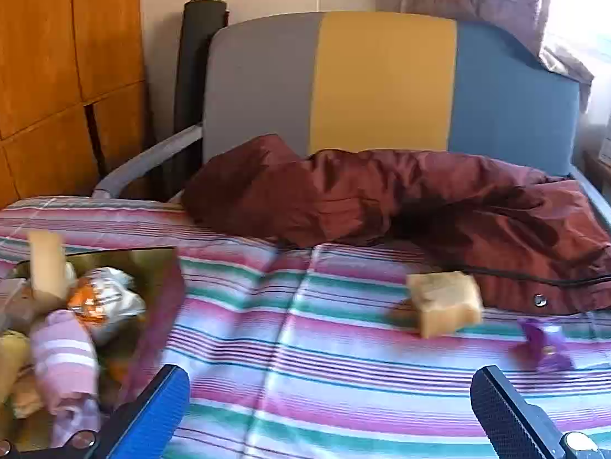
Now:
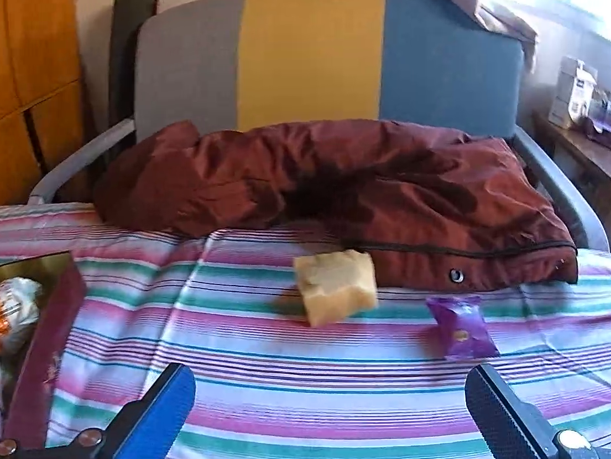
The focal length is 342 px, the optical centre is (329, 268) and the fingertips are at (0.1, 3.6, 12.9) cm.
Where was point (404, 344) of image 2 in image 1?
[502, 357]
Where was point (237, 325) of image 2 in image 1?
[354, 333]
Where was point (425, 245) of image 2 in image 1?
[516, 271]
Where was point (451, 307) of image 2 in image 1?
[539, 327]
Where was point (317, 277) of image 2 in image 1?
[432, 293]
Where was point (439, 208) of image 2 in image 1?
[527, 240]
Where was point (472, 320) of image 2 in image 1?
[556, 338]
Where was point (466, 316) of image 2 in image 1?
[552, 335]
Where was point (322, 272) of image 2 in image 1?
[435, 290]
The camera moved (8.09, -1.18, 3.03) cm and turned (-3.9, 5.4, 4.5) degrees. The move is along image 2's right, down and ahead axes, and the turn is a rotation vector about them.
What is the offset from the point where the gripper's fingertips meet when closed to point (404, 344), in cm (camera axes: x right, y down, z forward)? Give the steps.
Same point in image 1: (502, 357)
Lens distortion: too large to triangulate
Depth: about 29.1 cm
Right of the camera: about 6.6 cm
Down from the camera: about 6.7 cm
From the fingertips = (right, down, depth) - fingertips = (6.6, 6.7, 29.1) - (0.1, 3.6, 12.9) = (6.5, 3.1, 16.2) cm
Between the fingers? no
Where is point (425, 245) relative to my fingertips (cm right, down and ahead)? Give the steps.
Same point in image 1: (516, 271)
Lens distortion: too large to triangulate
Depth: about 33.9 cm
Right of the camera: about 9.8 cm
Down from the camera: about -2.4 cm
From the fingertips = (right, down, depth) - fingertips = (9.8, -2.4, 33.9) - (0.1, 3.6, 12.9) = (9.7, -6.0, 21.0) cm
Between the fingers? no
